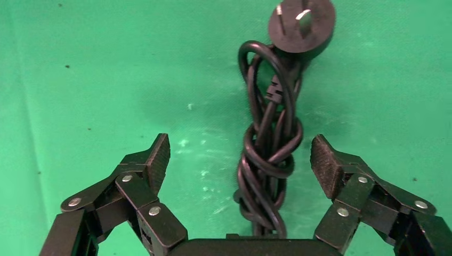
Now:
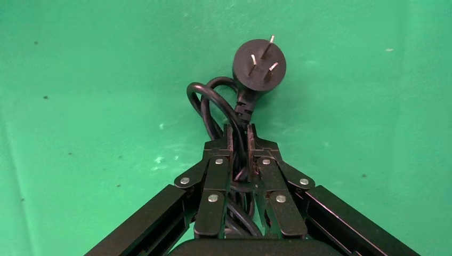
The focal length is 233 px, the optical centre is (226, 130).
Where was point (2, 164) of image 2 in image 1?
[20, 134]
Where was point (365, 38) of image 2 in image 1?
[439, 18]
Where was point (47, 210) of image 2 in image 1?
[63, 186]
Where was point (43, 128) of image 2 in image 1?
[64, 100]
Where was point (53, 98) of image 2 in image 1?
[75, 68]
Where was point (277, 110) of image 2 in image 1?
[322, 98]
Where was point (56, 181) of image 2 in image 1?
[74, 157]
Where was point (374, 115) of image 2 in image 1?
[435, 111]
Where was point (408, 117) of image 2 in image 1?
out of view
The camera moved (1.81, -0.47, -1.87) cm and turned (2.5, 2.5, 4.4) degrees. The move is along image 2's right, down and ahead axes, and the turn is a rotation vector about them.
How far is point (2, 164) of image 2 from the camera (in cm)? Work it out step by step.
Match in image 1: (20, 134)
Lens distortion: small
Corrected for the turn = (20, 134) rotated by (-2.5, -2.5, -4.4) degrees = (2, 161)
Parallax in y = 161 - 164 = -3 px, too small to triangulate
Estimated depth ≈ 21.8 cm
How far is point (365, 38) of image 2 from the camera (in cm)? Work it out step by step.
Match in image 1: (439, 18)
Lens distortion: small
Corrected for the turn = (439, 18) rotated by (-2.5, -2.5, -4.4) degrees = (409, 19)
Parallax in x = 409 - 365 = 44 px
Pixels from centre = 409 - 226 = 183 px
Depth = (focal length × move right - pixels from centre × move ahead) / parallax = (233 × 1.81 - 183 × (-1.87)) / 44 = (421.73 - (-342.21)) / 44 = 763.94 / 44 = 17.4 cm
